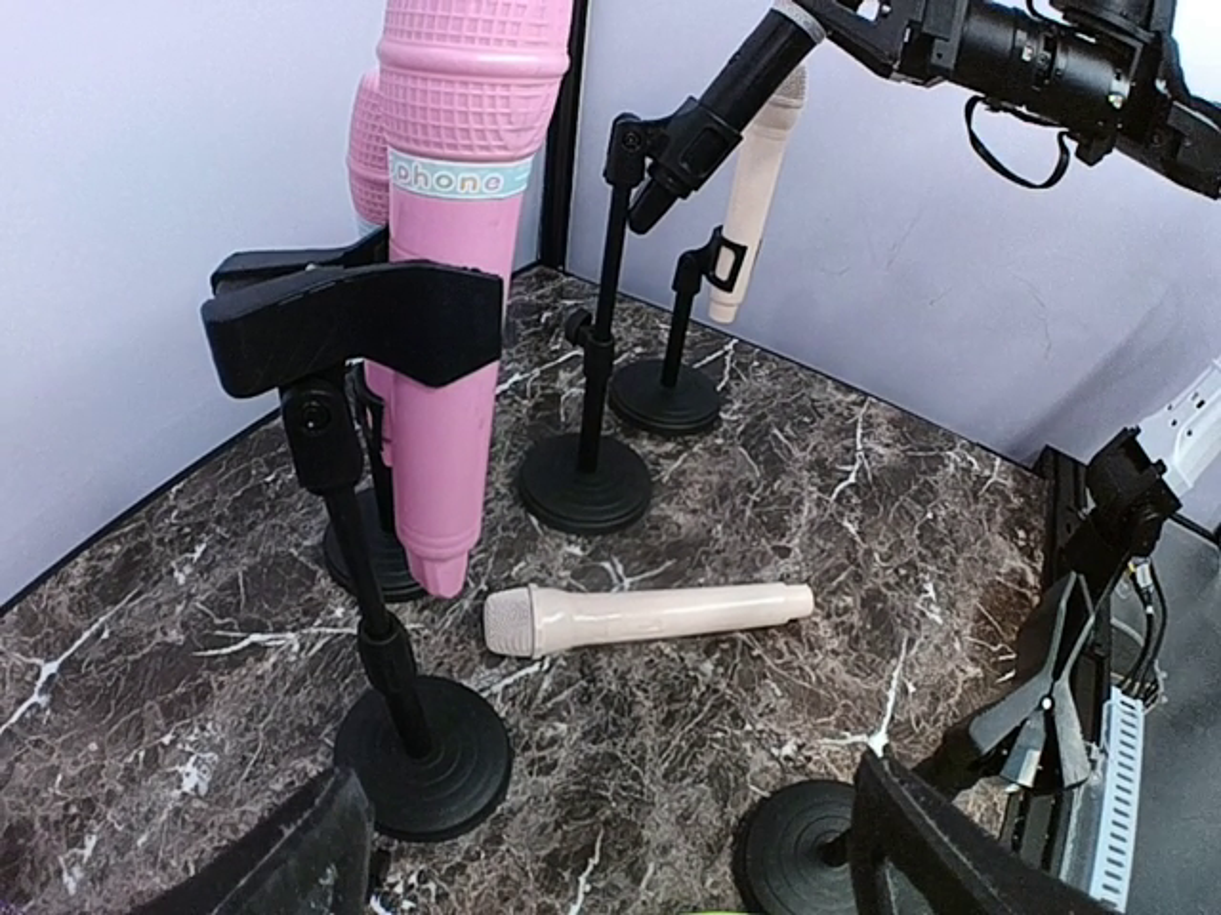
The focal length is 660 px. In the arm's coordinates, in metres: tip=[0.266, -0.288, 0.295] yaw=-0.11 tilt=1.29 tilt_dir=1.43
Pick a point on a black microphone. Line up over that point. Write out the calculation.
Black microphone: pixel (724, 119)
Going straight down, the gripper lands: below the image
Offset right in the image ≈ 0.069 m
Offset up in the image ≈ 0.353 m
Image right, in the arm's axes = (cos(yaw), sin(yaw)) = (cos(-0.11), sin(-0.11)) = (0.994, -0.110)
Image up, in the arm's axes = (-sin(yaw), cos(yaw)) = (0.110, 0.994)
Move = offset right × image right + offset up × image up = 0.069 × (0.994, -0.110) + 0.353 × (0.110, 0.994) = (0.107, 0.343) m
Goal = tip + move = (0.266, -0.288) + (0.107, 0.343) = (0.373, 0.055) m
Distance to move = √(0.107² + 0.343²) = 0.359 m
Lined up to begin with (within 0.02 m)? 0.359 ≥ 0.02, so no
